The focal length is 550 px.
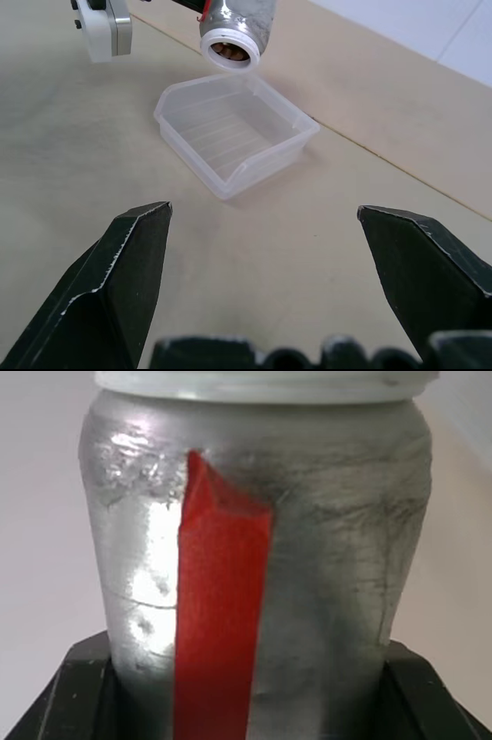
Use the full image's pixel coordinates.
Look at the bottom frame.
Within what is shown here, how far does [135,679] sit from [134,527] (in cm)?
2.2

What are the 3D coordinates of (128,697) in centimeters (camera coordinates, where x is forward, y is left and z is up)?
(7.6, 1.7, -2.0)

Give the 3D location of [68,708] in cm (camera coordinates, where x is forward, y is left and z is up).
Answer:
(6.7, 2.3, -2.0)

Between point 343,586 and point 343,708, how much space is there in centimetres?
2.0

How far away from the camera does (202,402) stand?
0.060 meters

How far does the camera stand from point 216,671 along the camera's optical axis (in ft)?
0.210

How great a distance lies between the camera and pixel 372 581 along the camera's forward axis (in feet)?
0.220

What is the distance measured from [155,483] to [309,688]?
0.032 metres

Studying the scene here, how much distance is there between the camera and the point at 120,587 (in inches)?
2.69

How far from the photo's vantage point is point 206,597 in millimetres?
60

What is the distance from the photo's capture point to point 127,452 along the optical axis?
62mm

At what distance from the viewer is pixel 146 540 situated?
0.064 m

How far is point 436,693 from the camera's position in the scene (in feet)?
0.248
